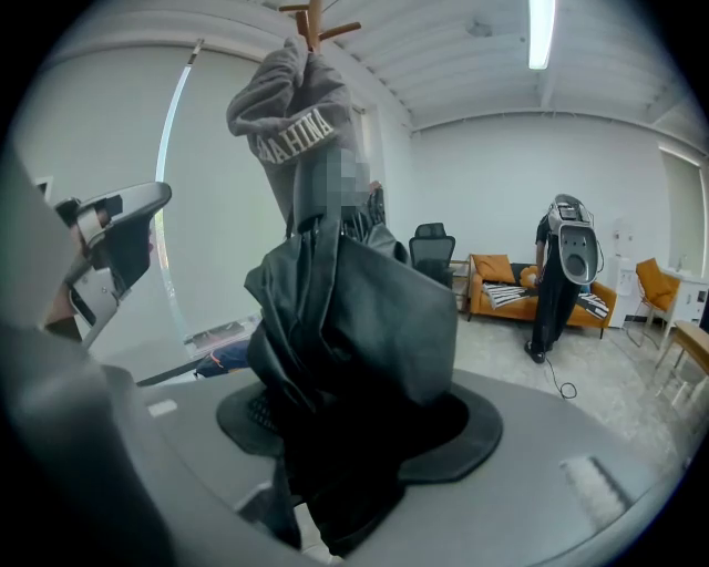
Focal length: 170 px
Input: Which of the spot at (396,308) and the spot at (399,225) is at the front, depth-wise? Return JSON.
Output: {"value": "spot at (396,308)"}
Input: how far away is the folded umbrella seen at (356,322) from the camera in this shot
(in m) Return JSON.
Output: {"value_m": 0.06}
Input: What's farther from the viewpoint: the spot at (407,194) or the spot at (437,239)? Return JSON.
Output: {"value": "spot at (407,194)"}
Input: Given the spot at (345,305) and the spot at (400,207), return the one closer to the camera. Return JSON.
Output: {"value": "spot at (345,305)"}
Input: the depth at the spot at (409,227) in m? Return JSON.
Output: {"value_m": 2.08}
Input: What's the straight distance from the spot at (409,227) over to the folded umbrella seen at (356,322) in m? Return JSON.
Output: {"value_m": 2.25}
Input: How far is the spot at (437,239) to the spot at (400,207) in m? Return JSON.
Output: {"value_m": 0.58}
